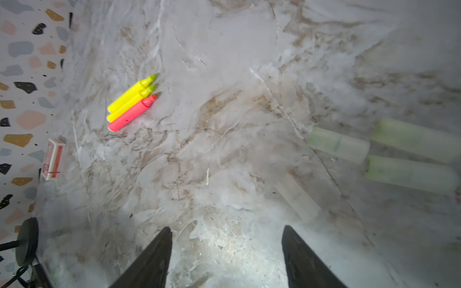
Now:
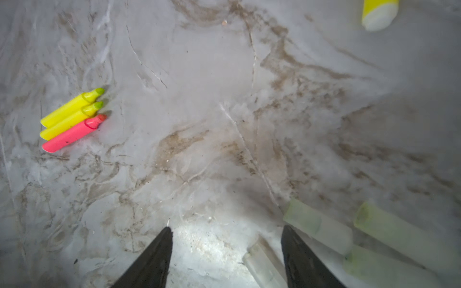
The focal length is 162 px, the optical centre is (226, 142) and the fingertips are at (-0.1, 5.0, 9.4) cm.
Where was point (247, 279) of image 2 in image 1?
[277, 204]
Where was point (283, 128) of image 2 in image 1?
[304, 75]
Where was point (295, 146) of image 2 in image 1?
[315, 88]
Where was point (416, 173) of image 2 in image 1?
[427, 88]
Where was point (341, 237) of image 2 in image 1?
[359, 148]
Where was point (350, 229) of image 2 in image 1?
[368, 142]
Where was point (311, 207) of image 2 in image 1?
[330, 131]
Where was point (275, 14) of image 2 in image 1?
out of view
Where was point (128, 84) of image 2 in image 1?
[174, 69]
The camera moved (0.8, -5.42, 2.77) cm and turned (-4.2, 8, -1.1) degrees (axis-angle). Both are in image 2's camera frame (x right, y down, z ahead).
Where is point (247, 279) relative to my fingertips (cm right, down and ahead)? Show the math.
Same point in image 1: (277, 204)
Lens distortion: small
With the camera's turn undone = (277, 204) rotated by (4.2, -8, 1.1) degrees = (251, 190)
Parallax in y = 190 - 279 = -89 px
Pixels from centre = 190 - 142 = 48 px
Depth = (focal length * move down - pixels from centre * move ahead) / parallax = (162 * (-5.42) - 48 * 2.77) / (-89) = (-878.04 - 132.96) / (-89) = -1011 / (-89) = 11.4 cm
Right of the camera: about 1.5 cm
Down from the camera: about 9.1 cm
From the fingertips = (right, down, depth) - fingertips = (1.5, 9.1, 11.4) - (-0.1, 5.0, 9.4) = (1.6, 4.1, 2.0) cm
If I closed now, would that point be between the fingertips? no
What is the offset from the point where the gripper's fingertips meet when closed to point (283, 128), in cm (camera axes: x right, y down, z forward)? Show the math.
Same point in image 1: (304, 75)
Lens distortion: small, but non-square pixels can throw off triangulation
Estimated depth: about 11.8 cm
Right of the camera = (x - centre x) * depth / focal length = (283 - 226) * 11.8 / 162 = 4.2 cm
Down from the camera = (y - centre y) * depth / focal length = (128 - 142) * 11.8 / 162 = -1.0 cm
From the fingertips = (right, down, depth) - fingertips = (4.2, -1.0, 11.8) - (-0.1, 5.0, 9.4) = (4.3, -6.0, 2.4) cm
If I closed now, would that point be between the fingertips? no
